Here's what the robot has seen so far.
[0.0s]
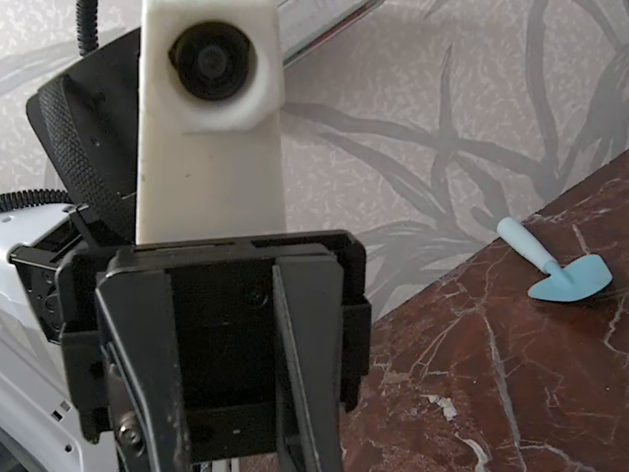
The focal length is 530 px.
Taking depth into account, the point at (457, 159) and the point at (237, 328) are 0.662 m apart.
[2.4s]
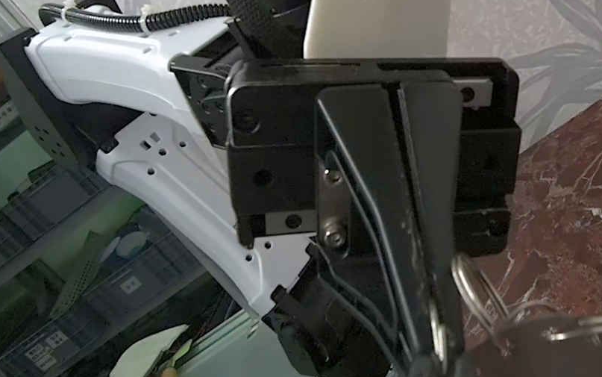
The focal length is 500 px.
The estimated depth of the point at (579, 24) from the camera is 0.649 m.
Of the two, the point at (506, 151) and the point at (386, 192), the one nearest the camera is the point at (386, 192).
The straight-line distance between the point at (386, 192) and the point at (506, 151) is 0.070 m.
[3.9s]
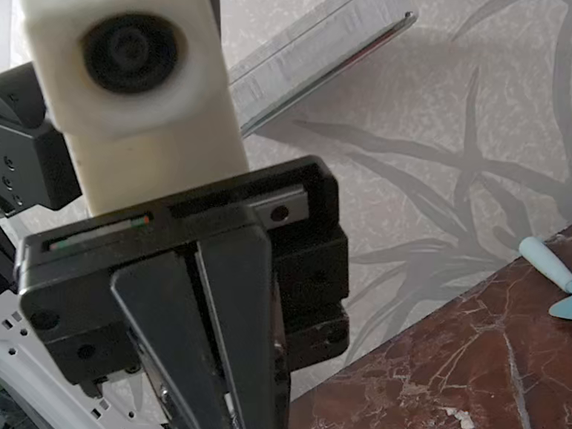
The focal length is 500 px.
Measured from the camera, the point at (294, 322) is 0.176 m away.
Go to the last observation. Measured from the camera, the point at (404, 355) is 0.639 m away.
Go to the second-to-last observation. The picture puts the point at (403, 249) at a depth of 0.120 m.
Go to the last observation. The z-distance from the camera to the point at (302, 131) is 0.732 m.
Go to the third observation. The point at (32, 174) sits 0.242 m from the camera.
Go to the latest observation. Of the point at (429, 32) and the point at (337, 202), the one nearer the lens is the point at (337, 202).
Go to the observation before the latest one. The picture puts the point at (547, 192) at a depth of 0.563 m.
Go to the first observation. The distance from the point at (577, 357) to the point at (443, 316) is 0.183 m.
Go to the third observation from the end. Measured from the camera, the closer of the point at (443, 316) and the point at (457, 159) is the point at (443, 316).
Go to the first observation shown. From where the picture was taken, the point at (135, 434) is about 0.161 m away.
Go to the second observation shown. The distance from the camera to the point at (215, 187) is 0.484 m.
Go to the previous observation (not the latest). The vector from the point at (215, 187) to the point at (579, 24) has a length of 0.548 m.
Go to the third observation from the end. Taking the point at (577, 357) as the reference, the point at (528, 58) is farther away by 0.288 m.
